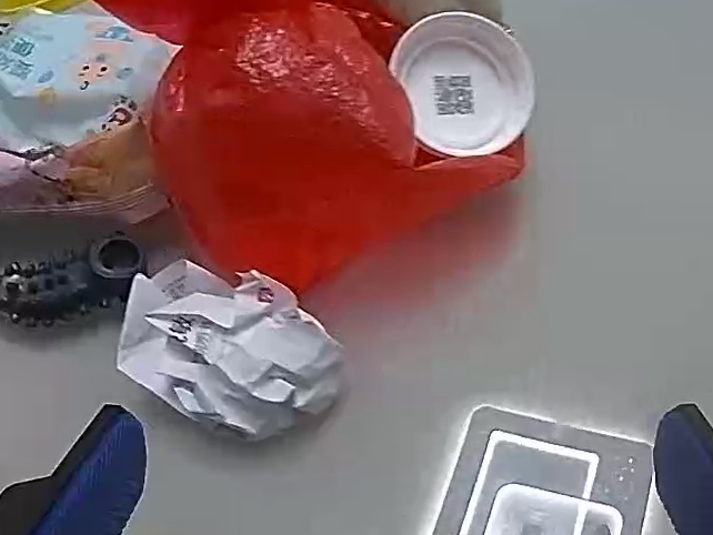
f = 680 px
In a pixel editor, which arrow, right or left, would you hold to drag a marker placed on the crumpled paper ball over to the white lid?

right

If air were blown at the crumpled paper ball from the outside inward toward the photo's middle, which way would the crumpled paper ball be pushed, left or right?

right

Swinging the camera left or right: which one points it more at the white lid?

right

